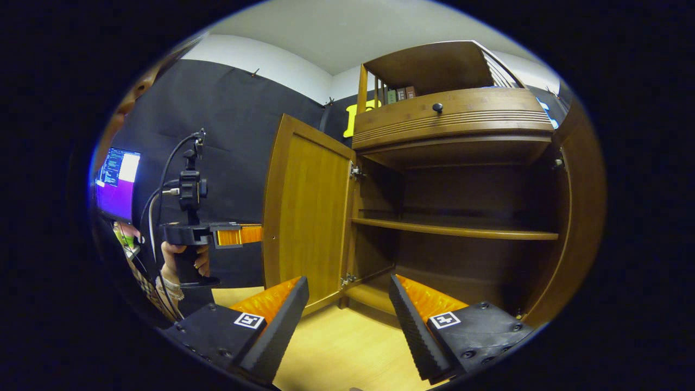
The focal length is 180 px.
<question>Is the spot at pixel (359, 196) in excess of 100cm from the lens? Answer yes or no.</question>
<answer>no</answer>
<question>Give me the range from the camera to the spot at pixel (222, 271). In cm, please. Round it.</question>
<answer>The camera is 68cm from the spot at pixel (222, 271).</answer>
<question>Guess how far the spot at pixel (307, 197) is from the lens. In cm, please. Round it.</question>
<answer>Maybe 38cm.</answer>
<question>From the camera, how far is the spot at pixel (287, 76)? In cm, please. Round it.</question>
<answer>Maybe 139cm.</answer>
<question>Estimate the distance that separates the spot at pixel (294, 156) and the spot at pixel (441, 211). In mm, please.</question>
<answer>Approximately 582mm.</answer>
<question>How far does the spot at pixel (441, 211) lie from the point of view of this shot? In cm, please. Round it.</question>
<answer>63cm, roughly.</answer>
